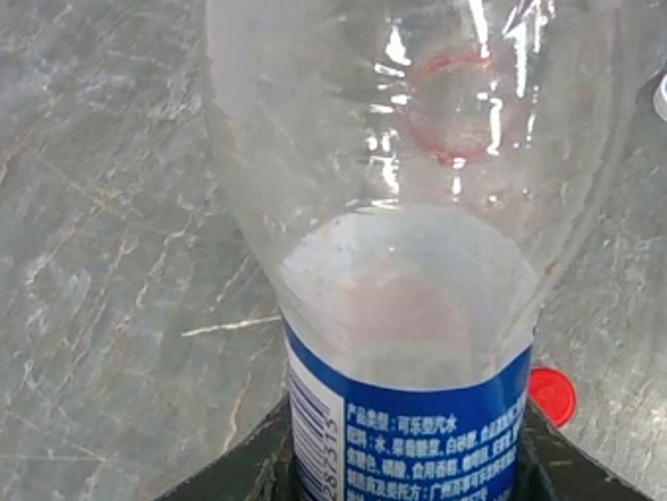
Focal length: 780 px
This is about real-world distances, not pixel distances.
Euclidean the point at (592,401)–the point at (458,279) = 32.2 cm.
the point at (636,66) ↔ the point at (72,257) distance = 33.5 cm.
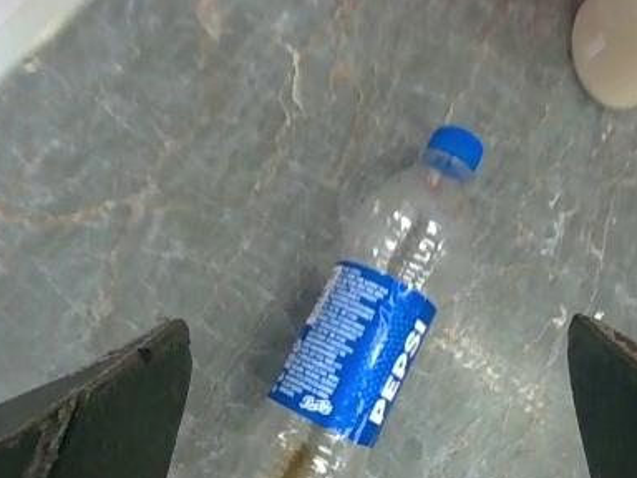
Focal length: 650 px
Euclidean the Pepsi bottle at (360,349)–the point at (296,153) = 13.3 cm.
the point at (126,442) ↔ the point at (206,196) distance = 26.5 cm.
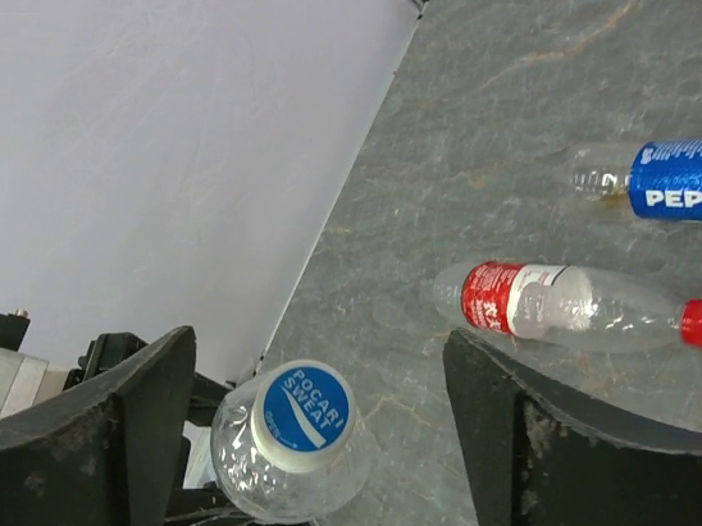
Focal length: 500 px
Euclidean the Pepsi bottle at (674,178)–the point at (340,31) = 57.9 cm.
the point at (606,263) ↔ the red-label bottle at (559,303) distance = 7.6 cm.
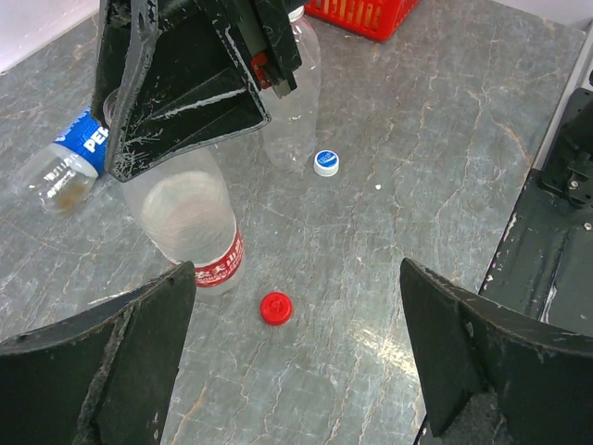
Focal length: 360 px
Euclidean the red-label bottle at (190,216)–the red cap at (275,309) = 16.0 cm.
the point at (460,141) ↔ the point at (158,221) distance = 40.3 cm.
